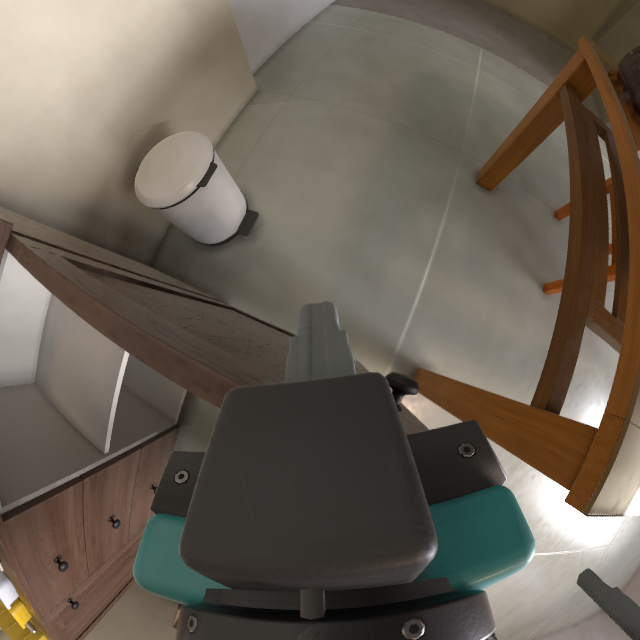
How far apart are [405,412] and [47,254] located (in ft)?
1.256

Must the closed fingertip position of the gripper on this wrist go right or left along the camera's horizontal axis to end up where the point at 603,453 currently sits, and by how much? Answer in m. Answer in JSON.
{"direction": "right", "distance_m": 0.279}

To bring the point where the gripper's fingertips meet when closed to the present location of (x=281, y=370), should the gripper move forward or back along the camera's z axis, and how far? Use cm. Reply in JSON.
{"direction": "forward", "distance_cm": 8.2}

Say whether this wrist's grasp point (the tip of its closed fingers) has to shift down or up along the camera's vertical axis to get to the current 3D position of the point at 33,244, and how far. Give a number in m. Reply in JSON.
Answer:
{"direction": "up", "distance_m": 0.077}

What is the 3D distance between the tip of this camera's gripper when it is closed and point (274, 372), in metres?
0.085

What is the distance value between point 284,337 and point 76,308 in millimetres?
517

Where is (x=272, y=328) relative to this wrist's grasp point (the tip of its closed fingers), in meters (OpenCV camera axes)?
(-0.134, 0.027, 0.612)

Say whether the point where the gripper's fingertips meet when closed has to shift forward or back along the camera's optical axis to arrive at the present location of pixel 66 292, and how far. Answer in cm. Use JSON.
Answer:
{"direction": "back", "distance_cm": 2.8}

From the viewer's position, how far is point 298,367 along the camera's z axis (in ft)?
0.354

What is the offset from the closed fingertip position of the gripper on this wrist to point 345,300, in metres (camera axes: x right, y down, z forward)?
(0.084, -0.061, 0.741)

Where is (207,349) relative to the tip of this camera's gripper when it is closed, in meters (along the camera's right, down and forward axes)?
(-0.071, 0.022, -0.001)

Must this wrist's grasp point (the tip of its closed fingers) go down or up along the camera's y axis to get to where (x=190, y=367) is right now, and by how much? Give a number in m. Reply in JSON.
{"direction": "down", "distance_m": 0.028}

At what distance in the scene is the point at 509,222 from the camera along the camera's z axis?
898 millimetres

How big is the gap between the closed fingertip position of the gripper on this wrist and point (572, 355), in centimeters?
38.1

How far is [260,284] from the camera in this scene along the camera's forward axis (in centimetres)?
92.6

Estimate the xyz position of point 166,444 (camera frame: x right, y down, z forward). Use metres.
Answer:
(-0.506, 0.411, 0.760)

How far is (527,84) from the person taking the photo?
93.7 cm

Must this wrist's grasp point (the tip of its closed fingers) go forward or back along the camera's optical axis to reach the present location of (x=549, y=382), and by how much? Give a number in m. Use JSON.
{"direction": "forward", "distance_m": 0.120}

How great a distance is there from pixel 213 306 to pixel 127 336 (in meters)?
0.508

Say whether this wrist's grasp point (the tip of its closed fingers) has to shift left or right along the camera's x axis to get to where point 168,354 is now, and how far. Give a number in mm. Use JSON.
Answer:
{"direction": "left", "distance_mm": 81}
